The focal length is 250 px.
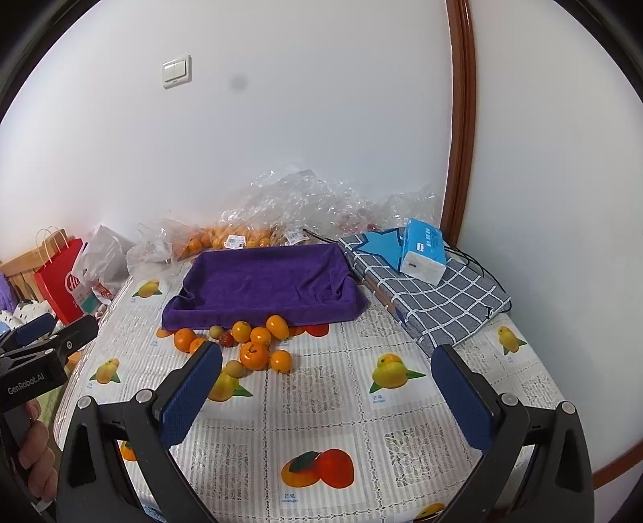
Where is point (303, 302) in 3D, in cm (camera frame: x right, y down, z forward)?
(-4.1, 5.3, 44.8)

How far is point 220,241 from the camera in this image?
617 mm

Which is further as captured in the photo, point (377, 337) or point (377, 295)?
point (377, 295)

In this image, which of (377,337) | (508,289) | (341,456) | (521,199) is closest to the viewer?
(341,456)

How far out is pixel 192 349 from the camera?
0.33 meters

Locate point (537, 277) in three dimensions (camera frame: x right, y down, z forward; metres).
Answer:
(0.494, 0.009, 0.421)

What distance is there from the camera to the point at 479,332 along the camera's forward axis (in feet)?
1.24

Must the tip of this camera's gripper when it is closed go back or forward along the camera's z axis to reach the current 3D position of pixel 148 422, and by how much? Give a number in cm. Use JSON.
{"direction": "back", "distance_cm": 7.8}

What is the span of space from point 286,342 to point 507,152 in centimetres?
66.8

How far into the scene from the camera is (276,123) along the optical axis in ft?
1.82

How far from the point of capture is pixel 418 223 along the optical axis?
54.0cm

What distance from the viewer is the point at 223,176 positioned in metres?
0.61

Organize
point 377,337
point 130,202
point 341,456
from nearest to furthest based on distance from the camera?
point 341,456, point 377,337, point 130,202

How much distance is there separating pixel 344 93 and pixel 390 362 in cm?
63.3

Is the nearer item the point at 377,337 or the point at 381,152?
the point at 377,337

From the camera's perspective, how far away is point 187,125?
1.675ft

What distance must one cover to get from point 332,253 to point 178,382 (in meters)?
0.49

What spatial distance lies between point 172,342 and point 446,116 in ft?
2.91

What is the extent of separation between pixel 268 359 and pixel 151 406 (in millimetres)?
287

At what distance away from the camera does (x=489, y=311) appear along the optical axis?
1.253 feet

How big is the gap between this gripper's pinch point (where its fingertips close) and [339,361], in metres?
0.24

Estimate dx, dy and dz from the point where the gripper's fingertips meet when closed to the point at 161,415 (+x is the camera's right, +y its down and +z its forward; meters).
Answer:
(-0.055, 0.010, -0.072)

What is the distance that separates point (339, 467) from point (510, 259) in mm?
604

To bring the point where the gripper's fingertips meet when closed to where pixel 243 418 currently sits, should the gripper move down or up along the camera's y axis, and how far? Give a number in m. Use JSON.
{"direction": "down", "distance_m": 0.151}

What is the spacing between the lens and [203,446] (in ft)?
0.75

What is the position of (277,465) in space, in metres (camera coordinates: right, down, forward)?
(-0.057, 0.223, 0.221)

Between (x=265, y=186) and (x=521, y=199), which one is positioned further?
(x=265, y=186)
